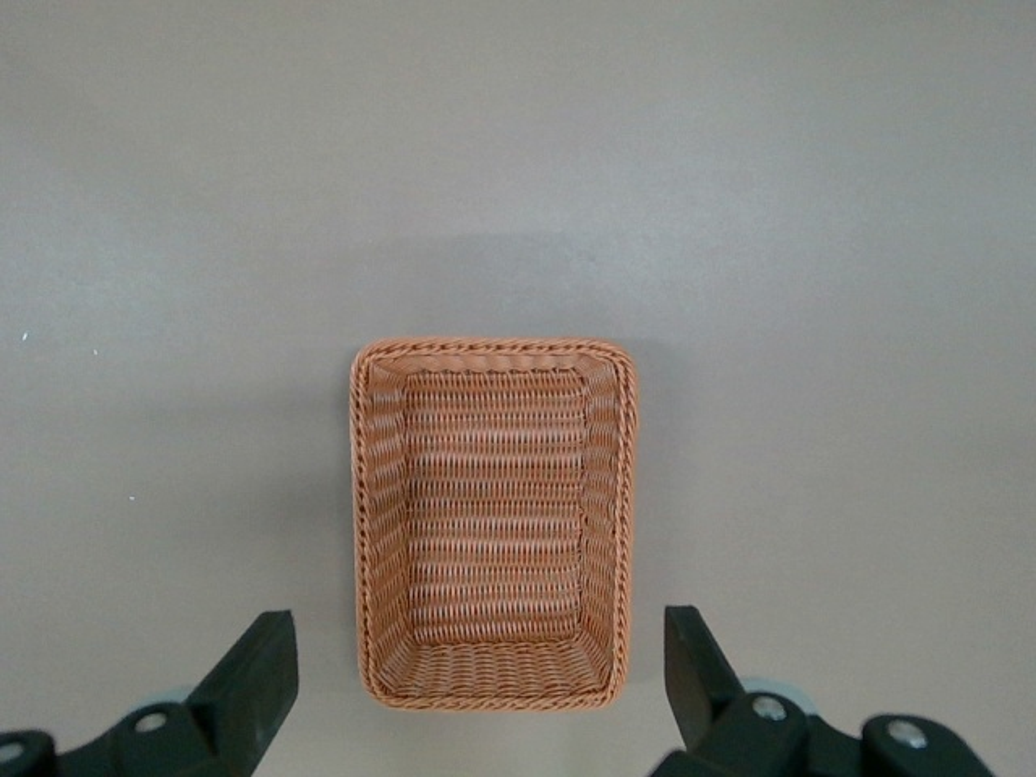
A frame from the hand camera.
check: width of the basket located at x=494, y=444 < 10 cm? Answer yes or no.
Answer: no
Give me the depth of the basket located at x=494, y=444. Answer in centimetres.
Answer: 59.4 cm
